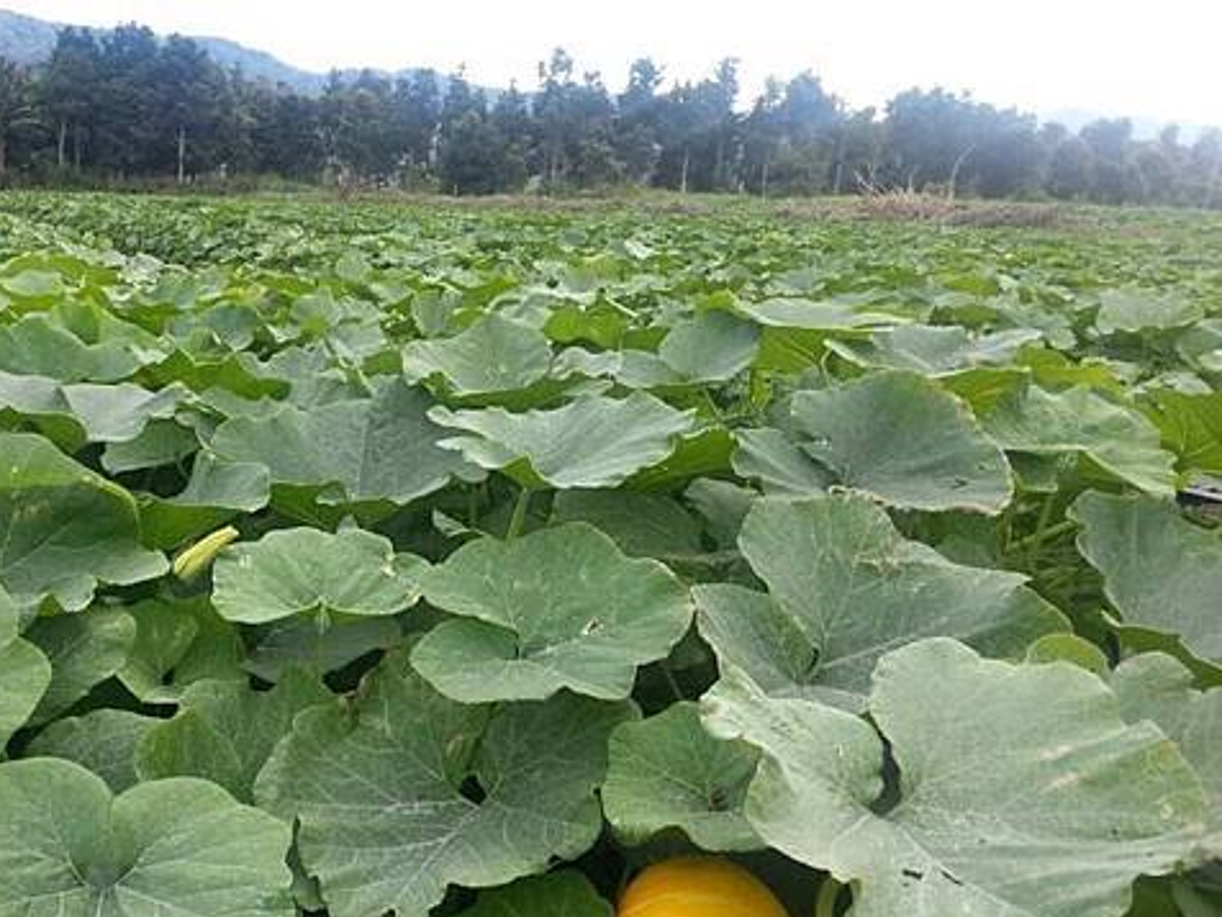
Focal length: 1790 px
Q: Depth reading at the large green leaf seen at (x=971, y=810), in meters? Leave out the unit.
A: 1.26
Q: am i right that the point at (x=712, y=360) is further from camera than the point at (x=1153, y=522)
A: Yes
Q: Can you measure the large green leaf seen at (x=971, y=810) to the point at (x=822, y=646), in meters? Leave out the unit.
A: 0.31
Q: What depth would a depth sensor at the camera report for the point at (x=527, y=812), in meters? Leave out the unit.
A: 1.41
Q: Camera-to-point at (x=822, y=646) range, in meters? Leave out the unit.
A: 1.55
